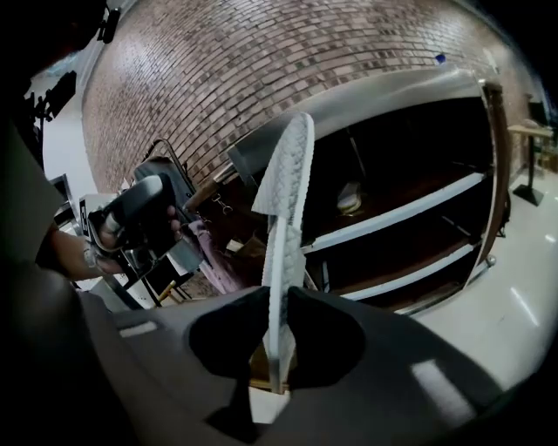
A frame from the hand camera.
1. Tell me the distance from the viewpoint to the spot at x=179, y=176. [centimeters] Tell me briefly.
62.9 centimetres, roughly.
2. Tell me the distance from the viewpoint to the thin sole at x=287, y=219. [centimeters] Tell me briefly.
10.4 centimetres, roughly.
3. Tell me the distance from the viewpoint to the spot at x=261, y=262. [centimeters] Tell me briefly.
38.5 centimetres, roughly.
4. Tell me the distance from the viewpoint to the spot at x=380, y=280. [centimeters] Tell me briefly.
43.0 centimetres, roughly.
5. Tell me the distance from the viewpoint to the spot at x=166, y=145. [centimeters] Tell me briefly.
50.2 centimetres, roughly.
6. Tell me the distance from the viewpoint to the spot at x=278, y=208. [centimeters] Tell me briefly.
10.6 centimetres, roughly.
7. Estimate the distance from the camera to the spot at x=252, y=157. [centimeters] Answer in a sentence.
I'd say 25.5 centimetres.
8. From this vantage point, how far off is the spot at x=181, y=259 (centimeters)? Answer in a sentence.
I'd estimate 46.0 centimetres.
